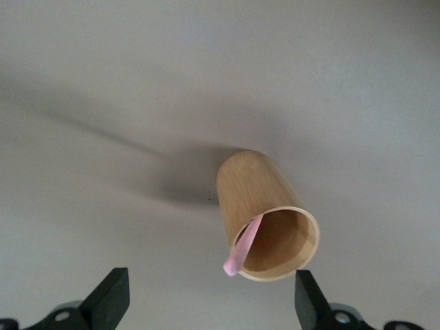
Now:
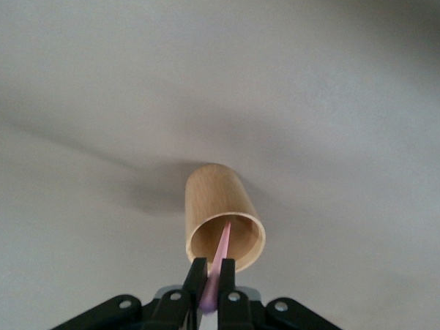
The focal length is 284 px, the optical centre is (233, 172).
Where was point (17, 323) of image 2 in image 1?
hidden
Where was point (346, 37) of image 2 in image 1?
[395, 17]
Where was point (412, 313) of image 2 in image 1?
[433, 326]
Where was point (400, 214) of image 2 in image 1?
[432, 222]
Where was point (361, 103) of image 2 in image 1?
[403, 96]
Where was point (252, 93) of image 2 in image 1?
[281, 80]
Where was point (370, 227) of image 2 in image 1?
[398, 235]
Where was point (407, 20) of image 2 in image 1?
out of view
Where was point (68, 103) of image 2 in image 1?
[67, 84]
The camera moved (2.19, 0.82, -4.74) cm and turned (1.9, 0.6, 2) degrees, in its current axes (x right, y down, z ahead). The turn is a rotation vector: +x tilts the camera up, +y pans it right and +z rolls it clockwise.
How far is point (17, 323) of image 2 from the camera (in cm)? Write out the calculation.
Same point in image 1: hidden, so can't triangulate
Depth ≈ 43.5 cm
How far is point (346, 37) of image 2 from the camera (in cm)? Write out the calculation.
Same point in image 1: (395, 17)
Lens distortion: small
With the camera's turn undone = (395, 17) rotated by (-1.9, -0.6, -2) degrees = (383, 25)
Shift in x = 383 - 346 = 37 px
Pixels from centre = 383 - 233 = 150 px
Depth = (focal length · move right - pixels from centre · move ahead) / shift = (284 · 2.19 - 150 · (-4.74)) / 37 = (621.96 - (-711)) / 37 = 1332.96 / 37 = 36.0 cm
